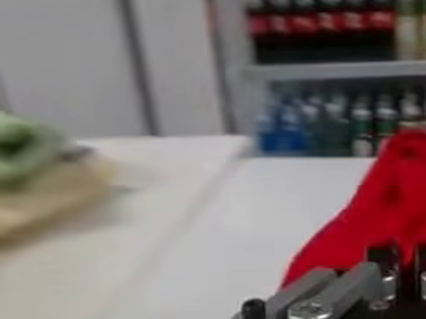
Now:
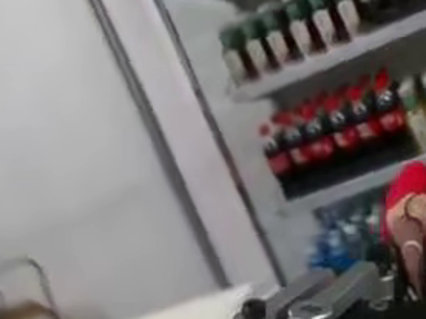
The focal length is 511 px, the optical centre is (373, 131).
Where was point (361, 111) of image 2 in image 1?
[357, 1]
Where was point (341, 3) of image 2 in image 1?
out of view
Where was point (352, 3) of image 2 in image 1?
out of view
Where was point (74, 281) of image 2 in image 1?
out of view
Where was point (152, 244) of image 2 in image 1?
[82, 65]
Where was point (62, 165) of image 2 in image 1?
out of view
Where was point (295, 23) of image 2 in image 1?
out of view
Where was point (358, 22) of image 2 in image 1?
out of view
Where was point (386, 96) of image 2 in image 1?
out of view
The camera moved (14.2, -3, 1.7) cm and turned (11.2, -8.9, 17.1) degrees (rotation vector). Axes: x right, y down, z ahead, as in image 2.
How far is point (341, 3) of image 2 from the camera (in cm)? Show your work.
Same point in image 1: out of view, so can't triangulate
Estimated depth ≈ 138.2 cm
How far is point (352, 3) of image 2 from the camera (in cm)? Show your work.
Same point in image 1: out of view, so can't triangulate
Estimated depth ≈ 138.5 cm
